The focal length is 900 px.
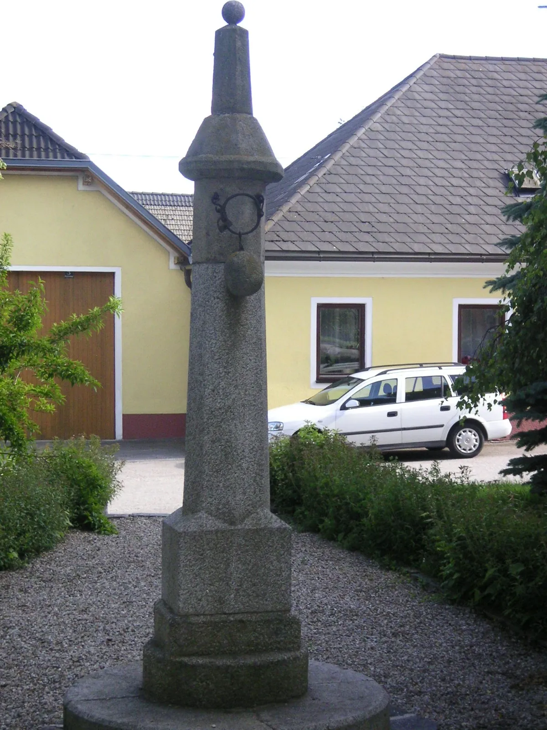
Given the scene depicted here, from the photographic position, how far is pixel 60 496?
337 inches

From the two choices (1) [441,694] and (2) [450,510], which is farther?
(2) [450,510]

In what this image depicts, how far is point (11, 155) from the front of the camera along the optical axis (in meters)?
16.9

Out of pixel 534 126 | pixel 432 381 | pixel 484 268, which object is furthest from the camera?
pixel 484 268

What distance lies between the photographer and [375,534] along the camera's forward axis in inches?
318

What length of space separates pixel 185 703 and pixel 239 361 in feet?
5.10

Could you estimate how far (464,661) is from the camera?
17.8ft

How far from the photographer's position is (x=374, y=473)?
29.9 ft

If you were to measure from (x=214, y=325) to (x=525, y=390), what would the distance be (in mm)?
4522

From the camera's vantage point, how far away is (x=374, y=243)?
1762 cm

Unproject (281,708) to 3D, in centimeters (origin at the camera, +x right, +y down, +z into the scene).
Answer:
(4, 152, 400)

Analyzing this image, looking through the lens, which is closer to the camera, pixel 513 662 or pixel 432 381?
pixel 513 662

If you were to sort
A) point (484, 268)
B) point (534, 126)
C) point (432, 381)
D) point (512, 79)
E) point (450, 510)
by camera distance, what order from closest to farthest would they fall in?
1. point (450, 510)
2. point (534, 126)
3. point (432, 381)
4. point (484, 268)
5. point (512, 79)

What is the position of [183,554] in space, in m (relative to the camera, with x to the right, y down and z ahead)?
(-0.41, 0.86, 4.10)

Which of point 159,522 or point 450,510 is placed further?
point 159,522

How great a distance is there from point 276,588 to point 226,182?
1915 millimetres

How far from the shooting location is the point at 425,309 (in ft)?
59.8

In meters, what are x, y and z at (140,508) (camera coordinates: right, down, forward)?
(-1.64, 1.76, 11.08)

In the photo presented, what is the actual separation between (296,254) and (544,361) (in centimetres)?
959

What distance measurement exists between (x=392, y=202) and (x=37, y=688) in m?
15.2

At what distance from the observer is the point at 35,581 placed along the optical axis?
723cm

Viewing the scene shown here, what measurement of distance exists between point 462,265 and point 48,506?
12.0 m

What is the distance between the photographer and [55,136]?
17.0 metres
